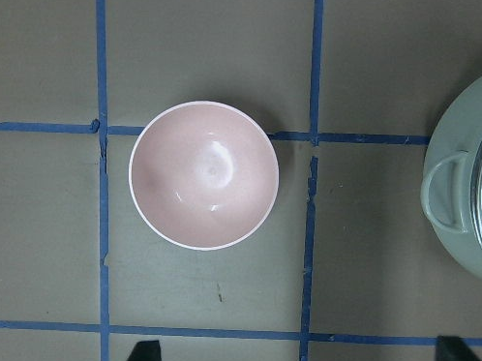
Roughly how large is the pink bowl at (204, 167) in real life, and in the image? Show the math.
True size ≈ 14.8 cm
Opposite edges: (129, 176), (278, 176)
Apparent size = 278 − 129 = 149 px
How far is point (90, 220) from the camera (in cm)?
52.3
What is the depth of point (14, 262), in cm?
53.1
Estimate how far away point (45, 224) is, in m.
0.524
